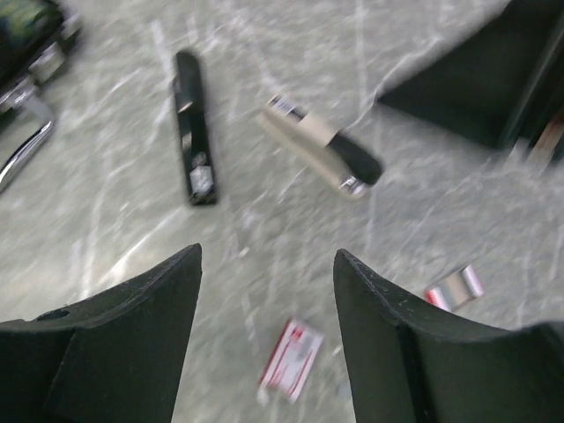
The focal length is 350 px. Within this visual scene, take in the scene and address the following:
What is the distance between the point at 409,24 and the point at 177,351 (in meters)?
0.542

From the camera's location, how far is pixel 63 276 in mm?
314

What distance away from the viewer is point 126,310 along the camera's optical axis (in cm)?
8.1

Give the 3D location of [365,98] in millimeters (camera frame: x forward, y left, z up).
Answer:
(445, -109, 149)

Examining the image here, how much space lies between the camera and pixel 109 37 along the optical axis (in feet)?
1.233

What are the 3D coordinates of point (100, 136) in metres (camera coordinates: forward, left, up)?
(0.350, 0.184, 0.079)

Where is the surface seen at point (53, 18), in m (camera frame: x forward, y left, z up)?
(0.325, 0.217, 0.186)

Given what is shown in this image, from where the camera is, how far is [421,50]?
48.8cm

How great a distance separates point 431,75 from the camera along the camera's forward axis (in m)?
0.168

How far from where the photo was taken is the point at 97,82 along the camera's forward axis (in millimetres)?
361

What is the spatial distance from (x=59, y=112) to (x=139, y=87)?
0.083 metres

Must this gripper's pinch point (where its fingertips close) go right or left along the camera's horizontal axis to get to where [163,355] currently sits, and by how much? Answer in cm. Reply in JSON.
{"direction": "left", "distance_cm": 2.9}

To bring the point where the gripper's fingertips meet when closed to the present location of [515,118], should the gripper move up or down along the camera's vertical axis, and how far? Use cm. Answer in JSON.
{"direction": "up", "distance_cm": 5.8}

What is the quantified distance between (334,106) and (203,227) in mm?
222

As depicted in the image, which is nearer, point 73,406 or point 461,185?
point 73,406

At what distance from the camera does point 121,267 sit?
328 millimetres

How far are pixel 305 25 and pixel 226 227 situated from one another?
11.33 inches

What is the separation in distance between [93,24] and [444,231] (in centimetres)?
47.3

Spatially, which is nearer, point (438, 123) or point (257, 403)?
point (438, 123)

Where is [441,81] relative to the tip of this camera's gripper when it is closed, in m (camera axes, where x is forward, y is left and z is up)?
(0.015, -0.083, 0.081)

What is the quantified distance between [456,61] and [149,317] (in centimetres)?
16.7

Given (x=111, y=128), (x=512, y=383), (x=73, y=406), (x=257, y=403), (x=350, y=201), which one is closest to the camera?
(x=512, y=383)

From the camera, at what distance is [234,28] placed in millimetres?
418

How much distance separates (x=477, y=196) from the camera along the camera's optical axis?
456 mm

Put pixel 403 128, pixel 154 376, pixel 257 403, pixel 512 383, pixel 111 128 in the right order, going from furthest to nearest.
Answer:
pixel 403 128
pixel 111 128
pixel 257 403
pixel 154 376
pixel 512 383

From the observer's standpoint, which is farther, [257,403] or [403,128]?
[403,128]

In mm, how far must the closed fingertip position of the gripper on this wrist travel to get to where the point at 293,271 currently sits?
226
